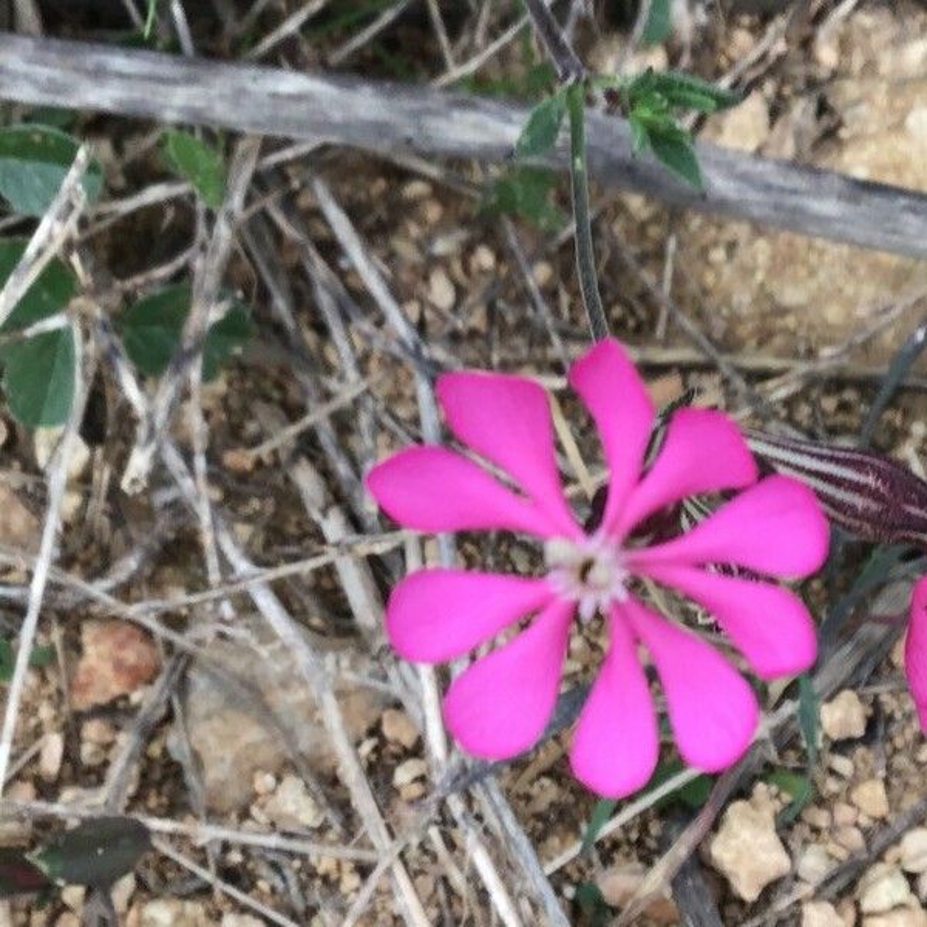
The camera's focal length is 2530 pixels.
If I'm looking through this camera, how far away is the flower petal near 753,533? roughly 14.1 centimetres
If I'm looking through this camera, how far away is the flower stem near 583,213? roughly 14.7 centimetres
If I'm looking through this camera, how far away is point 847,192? roughly 16.0 centimetres
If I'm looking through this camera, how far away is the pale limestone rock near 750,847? roughly 16.2 centimetres
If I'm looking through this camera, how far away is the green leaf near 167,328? roughly 16.6 centimetres
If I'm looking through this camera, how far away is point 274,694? roughly 16.8 centimetres
